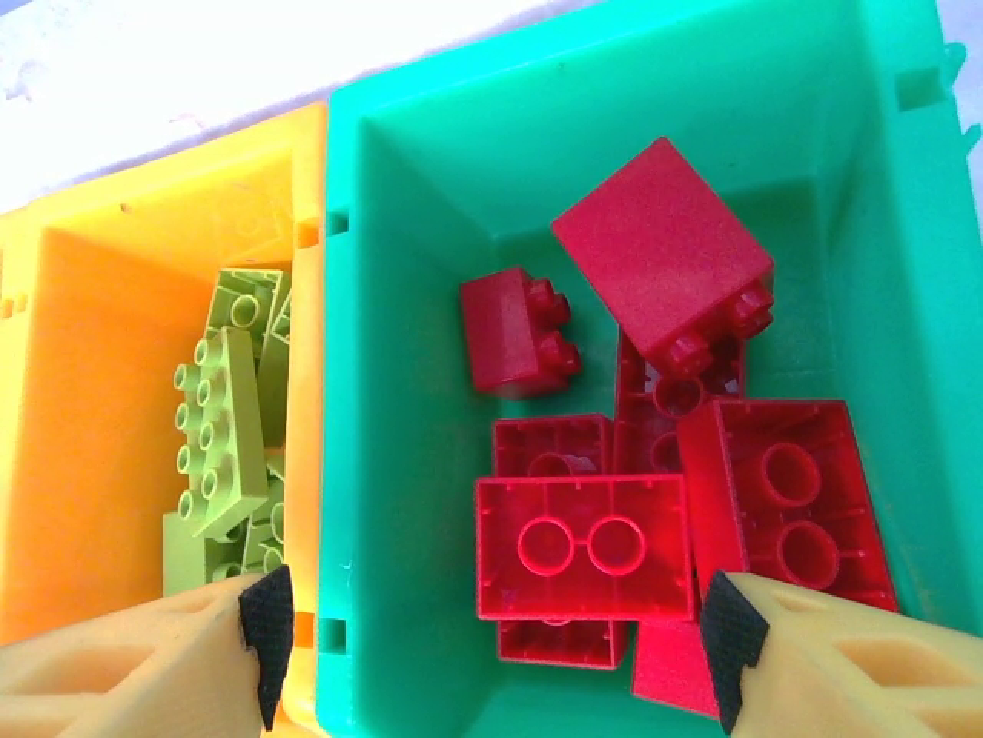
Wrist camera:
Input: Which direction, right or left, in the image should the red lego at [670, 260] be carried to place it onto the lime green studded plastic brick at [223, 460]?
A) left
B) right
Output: A)
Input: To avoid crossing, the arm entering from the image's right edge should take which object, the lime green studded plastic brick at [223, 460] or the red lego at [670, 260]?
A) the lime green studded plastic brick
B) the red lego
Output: B)
